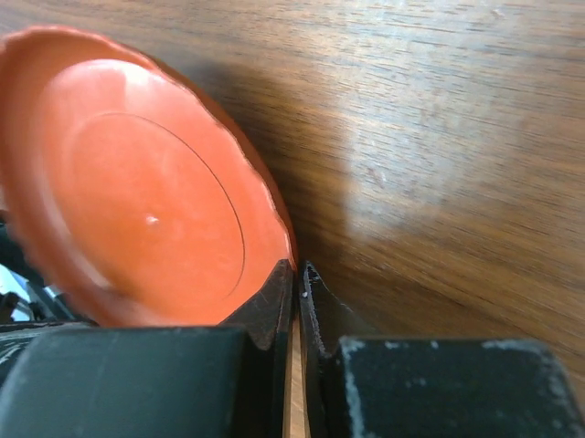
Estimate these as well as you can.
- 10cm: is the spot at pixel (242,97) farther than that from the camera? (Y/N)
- Y
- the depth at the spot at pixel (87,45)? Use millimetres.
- 129mm
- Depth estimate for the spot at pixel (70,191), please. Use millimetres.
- 185mm
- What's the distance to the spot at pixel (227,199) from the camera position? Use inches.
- 5.7in
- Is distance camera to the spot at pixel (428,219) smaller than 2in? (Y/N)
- N
